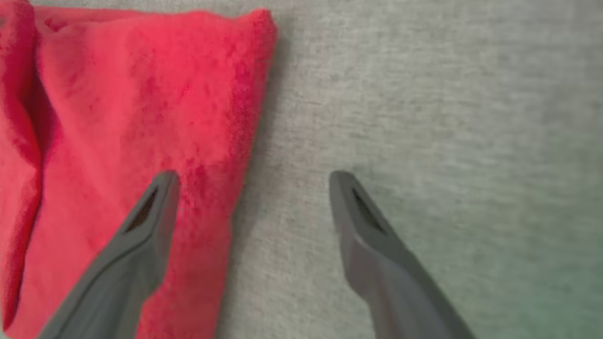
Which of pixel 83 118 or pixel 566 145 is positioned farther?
pixel 83 118

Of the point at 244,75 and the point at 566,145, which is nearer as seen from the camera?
the point at 566,145

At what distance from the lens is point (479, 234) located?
0.328 feet

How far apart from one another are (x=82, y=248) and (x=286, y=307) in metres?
0.078

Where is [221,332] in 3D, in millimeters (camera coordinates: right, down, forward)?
(-31, 64, 147)

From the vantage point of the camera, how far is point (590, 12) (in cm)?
8.7

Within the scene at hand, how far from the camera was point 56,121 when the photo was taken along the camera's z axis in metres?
0.140

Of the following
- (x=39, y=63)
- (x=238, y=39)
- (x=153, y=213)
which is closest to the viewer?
(x=153, y=213)

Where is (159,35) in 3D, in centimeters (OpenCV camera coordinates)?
(-4.8, -4.5, 12.2)

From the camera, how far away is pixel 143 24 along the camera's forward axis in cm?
12.4

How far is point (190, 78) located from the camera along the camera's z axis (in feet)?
0.392

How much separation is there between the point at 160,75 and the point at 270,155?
1.82 inches

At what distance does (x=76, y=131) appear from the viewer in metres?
0.128

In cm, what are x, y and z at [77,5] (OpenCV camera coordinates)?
(-11.6, -8.6, 18.0)

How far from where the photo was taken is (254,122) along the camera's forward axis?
0.122 meters

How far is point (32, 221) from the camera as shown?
147 millimetres

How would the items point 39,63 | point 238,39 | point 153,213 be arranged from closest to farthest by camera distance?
point 153,213
point 238,39
point 39,63

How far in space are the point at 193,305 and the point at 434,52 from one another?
0.111 meters

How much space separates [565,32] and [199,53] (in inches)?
3.74

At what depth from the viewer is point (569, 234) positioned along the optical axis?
0.092 metres

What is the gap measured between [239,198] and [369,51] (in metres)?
0.065

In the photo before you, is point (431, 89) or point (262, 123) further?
point (262, 123)

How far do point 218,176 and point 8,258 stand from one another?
109 millimetres
